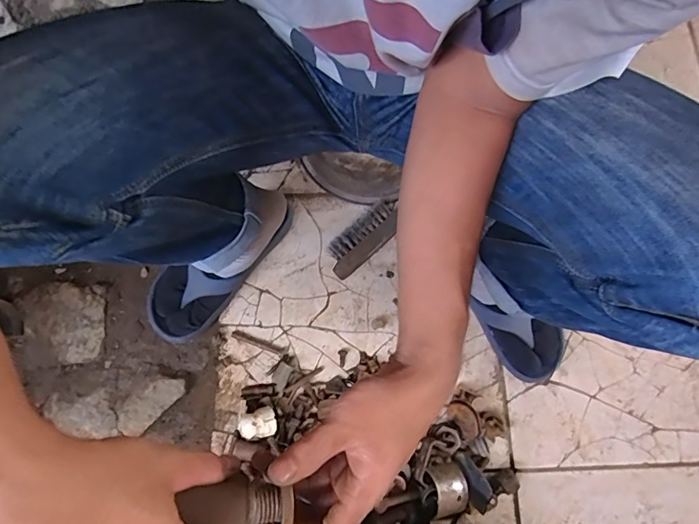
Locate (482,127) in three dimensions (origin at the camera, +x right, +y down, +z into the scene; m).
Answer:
(0.100, -0.101, 0.348)

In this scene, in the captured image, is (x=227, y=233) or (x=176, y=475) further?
(x=227, y=233)

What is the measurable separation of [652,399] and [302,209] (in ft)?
1.854

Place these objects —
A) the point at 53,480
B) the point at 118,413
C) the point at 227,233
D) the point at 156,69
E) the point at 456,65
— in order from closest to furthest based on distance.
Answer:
the point at 53,480
the point at 156,69
the point at 456,65
the point at 227,233
the point at 118,413

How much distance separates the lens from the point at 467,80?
345 mm

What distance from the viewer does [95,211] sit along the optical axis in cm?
29.6

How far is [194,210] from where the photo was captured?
429 mm

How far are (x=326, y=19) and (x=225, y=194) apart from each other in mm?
219

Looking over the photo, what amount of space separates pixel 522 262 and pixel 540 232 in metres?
0.097

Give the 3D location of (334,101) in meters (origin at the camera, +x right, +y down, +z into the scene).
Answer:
(-0.015, -0.158, 0.455)

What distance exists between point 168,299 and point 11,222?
37.6 cm

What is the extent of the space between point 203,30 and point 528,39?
236mm

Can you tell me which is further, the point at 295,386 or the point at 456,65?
the point at 295,386

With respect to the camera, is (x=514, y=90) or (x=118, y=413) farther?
(x=118, y=413)

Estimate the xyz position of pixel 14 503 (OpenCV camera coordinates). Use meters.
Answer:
(-0.132, 0.095, 0.182)

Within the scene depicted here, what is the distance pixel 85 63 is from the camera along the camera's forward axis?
11.15 inches

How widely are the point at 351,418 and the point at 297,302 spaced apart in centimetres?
39.8

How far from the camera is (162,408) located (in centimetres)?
61.4

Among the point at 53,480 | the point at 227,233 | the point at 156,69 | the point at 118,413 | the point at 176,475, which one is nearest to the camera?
the point at 53,480

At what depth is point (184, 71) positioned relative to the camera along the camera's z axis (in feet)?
1.090

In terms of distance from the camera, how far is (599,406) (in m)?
0.644

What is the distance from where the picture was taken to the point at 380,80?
41.3 cm

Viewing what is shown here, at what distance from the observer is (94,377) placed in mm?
621
